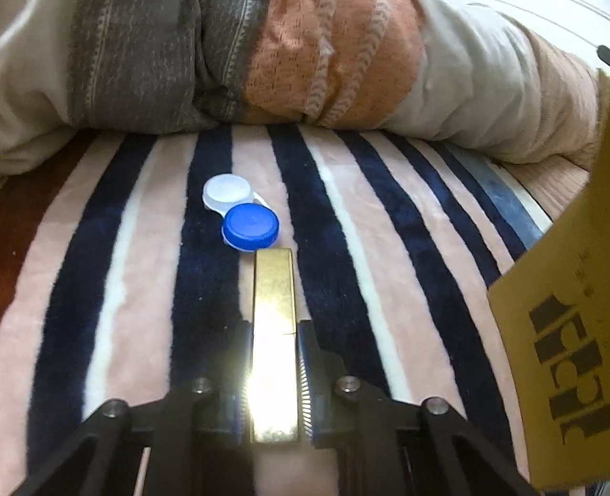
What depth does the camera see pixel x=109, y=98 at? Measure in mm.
152 millimetres from the camera.
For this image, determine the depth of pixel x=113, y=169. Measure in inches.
7.3 inches or so.
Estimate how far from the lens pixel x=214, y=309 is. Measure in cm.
Approximately 13.3 centimetres.
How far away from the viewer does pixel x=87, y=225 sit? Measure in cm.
Looks like 14.4 centimetres.
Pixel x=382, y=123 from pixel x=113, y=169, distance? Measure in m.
approx 0.255 metres
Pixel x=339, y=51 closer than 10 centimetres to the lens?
no
